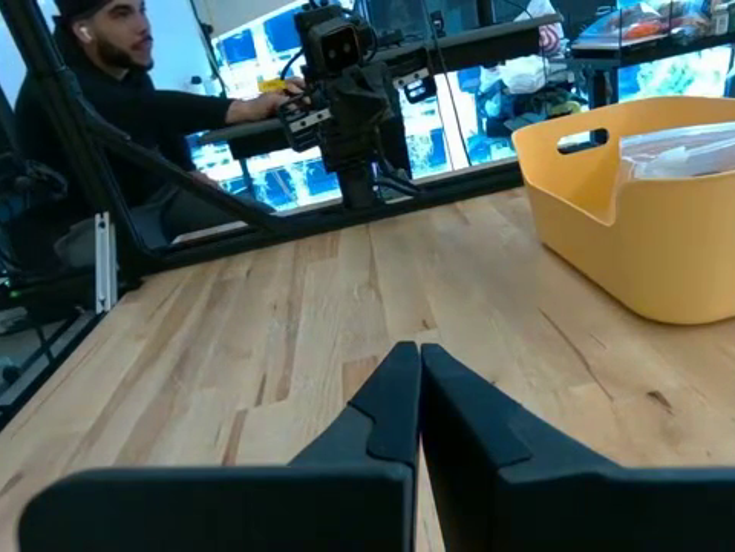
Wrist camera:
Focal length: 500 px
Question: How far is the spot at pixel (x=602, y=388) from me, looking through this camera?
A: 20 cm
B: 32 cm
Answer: B

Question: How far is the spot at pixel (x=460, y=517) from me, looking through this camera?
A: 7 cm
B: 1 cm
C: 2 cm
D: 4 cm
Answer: A

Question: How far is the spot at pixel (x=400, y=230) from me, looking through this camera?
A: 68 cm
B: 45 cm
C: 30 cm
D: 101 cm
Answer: A

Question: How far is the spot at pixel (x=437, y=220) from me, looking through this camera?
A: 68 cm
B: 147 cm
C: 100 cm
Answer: A

